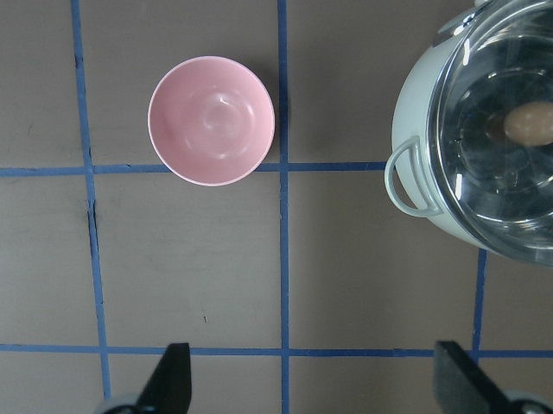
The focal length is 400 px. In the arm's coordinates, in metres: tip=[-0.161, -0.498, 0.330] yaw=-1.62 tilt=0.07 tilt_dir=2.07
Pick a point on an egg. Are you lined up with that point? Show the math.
Egg: at (529, 124)
Spot straight below the gripper: (304, 217)
Offset right in the picture ≈ 0.216 m
Offset up in the picture ≈ 0.104 m
Picture right, in the arm's axes = (cos(yaw), sin(yaw)) = (cos(-1.62), sin(-1.62)) = (-0.049, -0.999)
Picture up, in the arm's axes = (-sin(yaw), cos(yaw)) = (0.999, -0.049)
Move = offset right · picture right + offset up · picture up = 0.216 · (-0.049, -0.999) + 0.104 · (0.999, -0.049) = (0.093, -0.221) m
Goal = tip + move = (-0.161, -0.498) + (0.093, -0.221) = (-0.068, -0.719) m
Distance to move = √(0.093² + (-0.221)²) = 0.240 m
Lined up (within 0.02 m)? 0.240 ≥ 0.02, so no
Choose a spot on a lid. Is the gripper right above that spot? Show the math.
Lid: at (490, 116)
Spot straight below the gripper: (304, 217)
Offset right in the picture ≈ 0.192 m
Offset up in the picture ≈ 0.115 m
Picture right, in the arm's axes = (cos(yaw), sin(yaw)) = (cos(-1.62), sin(-1.62)) = (-0.049, -0.999)
Picture up, in the arm's axes = (-sin(yaw), cos(yaw)) = (0.999, -0.049)
Move = offset right · picture right + offset up · picture up = 0.192 · (-0.049, -0.999) + 0.115 · (0.999, -0.049) = (0.105, -0.197) m
Goal = tip + move = (-0.161, -0.498) + (0.105, -0.197) = (-0.056, -0.695) m
Distance to move = √(0.105² + (-0.197)²) = 0.223 m
Lined up (within 0.02 m)? 0.223 ≥ 0.02, so no
